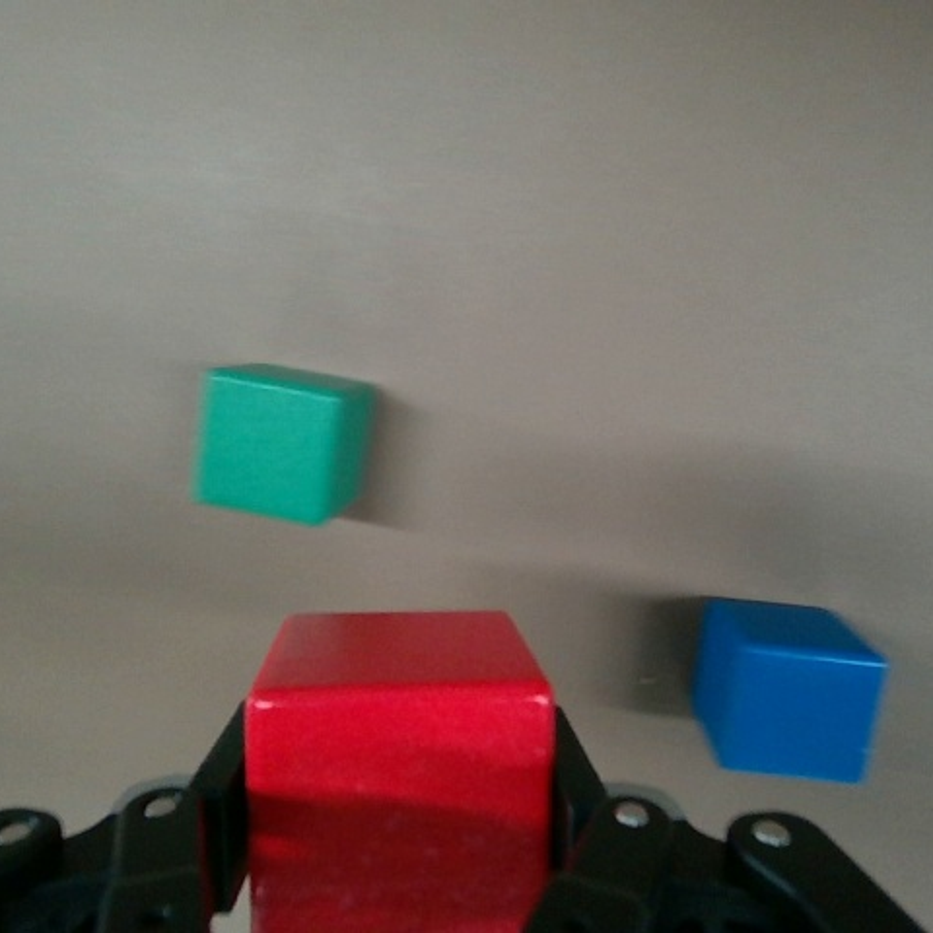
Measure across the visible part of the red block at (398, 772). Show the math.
True size ≈ 5.1 cm
Opposite edges: (245, 772), (552, 772)
Apparent size = 552 - 245 = 307 px
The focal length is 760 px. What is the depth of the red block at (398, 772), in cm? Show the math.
Distance from the camera = focal length · true size / apparent size = 760 · 5.1 / 307 = 12.6 cm
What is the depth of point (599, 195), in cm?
28.1
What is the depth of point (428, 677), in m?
0.129
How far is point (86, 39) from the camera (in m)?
0.288
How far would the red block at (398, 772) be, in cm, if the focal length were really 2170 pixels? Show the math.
Distance from the camera = focal length · true size / apparent size = 2170 · 5.1 / 307 = 36.0 cm
